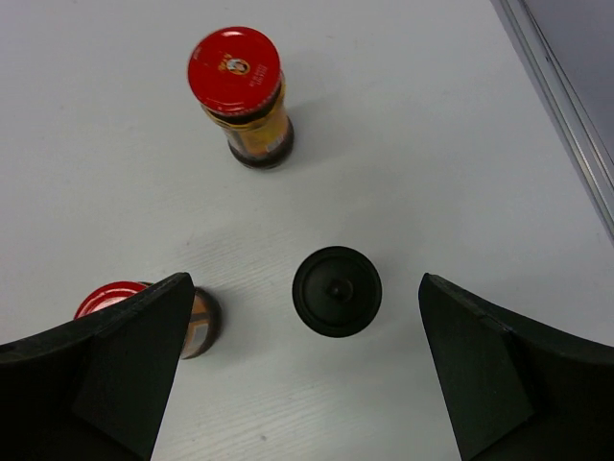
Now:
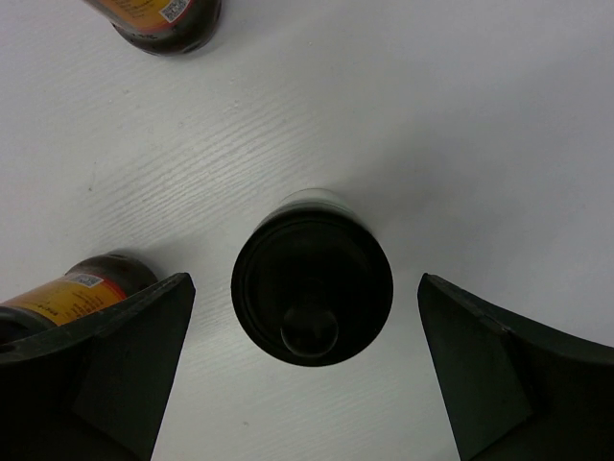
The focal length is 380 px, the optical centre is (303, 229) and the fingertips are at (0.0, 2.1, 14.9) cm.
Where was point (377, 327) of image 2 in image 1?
[372, 312]
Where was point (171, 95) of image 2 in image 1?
[252, 192]
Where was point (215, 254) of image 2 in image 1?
[263, 296]
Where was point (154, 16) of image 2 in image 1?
[261, 148]
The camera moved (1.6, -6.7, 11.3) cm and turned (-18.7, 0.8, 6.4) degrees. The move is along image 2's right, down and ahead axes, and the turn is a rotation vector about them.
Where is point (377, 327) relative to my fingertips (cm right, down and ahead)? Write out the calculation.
Match in image 1: (372, 312)
Lens distortion: small
With the camera's turn undone = (372, 312) rotated by (18.7, -0.8, -6.4) degrees = (367, 179)
Disparity in y = 179 - 327 = -148 px
Pixels from centre = 179 - 229 = -50 px
Depth = (focal length × move down - pixels from centre × move ahead) / disparity = (380 × (-6.7) - (-50) × 11.3) / (-148) = (-2546 - (-565)) / (-148) = -1981 / (-148) = 13.4 cm
Right of the camera = (x - centre x) × depth / focal length = (377 - 303) × 13.4 / 380 = 2.6 cm
Down from the camera = (y - centre y) × depth / focal length = (327 - 229) × 13.4 / 380 = 3.5 cm
Offset = (right, down, depth) - fingertips = (2.6, 3.5, 13.4) - (0.0, 2.1, 14.9) = (2.6, 1.4, -1.5) cm
Between the fingers? maybe
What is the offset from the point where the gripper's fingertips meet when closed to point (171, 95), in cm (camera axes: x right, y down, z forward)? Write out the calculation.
Match in image 1: (252, 192)
Lens distortion: small
With the camera's turn undone = (252, 192) rotated by (18.7, -0.8, -6.4) degrees = (230, 65)
Disparity in x = 230 - 171 = 59 px
Pixels from centre = 230 - 303 = -73 px
Depth = (focal length × move right - pixels from centre × move ahead) / disparity = (380 × 1.6 - (-73) × 11.3) / 59 = (608 - (-824.9)) / 59 = 1432.9 / 59 = 24.3 cm
Right of the camera = (x - centre x) × depth / focal length = (171 - 303) × 24.3 / 380 = -8.4 cm
Down from the camera = (y - centre y) × depth / focal length = (95 - 229) × 24.3 / 380 = -8.6 cm
Offset = (right, down, depth) - fingertips = (-8.4, -8.6, 24.3) - (0.0, 2.1, 14.9) = (-8.4, -10.7, 9.4) cm
Between the fingers? no
